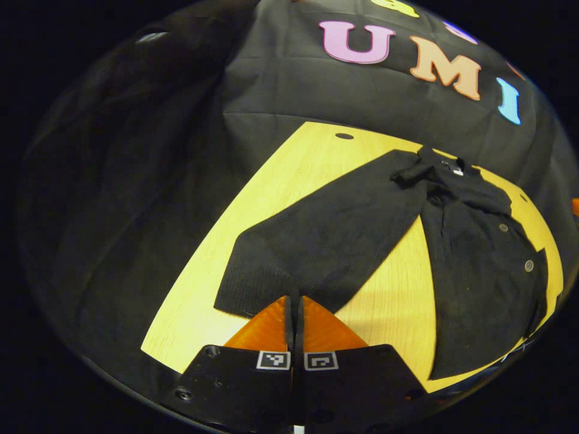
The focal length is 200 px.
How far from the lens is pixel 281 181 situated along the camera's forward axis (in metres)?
0.304

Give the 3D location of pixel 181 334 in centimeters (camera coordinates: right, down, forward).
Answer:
(-9.9, 11.8, 11.9)

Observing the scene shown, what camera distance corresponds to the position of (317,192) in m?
0.268

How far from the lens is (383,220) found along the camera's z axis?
0.745 feet

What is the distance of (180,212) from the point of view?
0.653m

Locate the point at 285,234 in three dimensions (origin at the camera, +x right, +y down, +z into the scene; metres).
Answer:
(-0.004, 0.022, 0.211)

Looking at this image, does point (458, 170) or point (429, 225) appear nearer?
point (429, 225)

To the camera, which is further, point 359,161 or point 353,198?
point 359,161

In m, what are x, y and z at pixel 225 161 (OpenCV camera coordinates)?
(-0.314, -0.306, 0.864)

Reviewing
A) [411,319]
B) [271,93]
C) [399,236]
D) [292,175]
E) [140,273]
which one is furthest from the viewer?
[271,93]

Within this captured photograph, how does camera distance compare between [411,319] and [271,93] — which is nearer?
[411,319]

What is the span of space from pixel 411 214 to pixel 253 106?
80.3 centimetres

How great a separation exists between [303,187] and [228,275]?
185 mm

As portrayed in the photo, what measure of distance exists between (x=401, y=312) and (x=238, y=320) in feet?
0.502

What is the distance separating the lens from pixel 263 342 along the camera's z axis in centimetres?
7.9

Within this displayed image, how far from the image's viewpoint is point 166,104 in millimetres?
426

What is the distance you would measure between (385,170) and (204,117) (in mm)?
716

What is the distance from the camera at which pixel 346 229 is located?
0.218 m

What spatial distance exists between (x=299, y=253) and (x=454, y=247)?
0.699 feet

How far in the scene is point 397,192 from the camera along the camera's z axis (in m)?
0.268

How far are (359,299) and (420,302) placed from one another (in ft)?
0.232

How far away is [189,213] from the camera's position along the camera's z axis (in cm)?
70.4

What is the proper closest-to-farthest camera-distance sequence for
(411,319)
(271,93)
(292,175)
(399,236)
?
(411,319), (399,236), (292,175), (271,93)
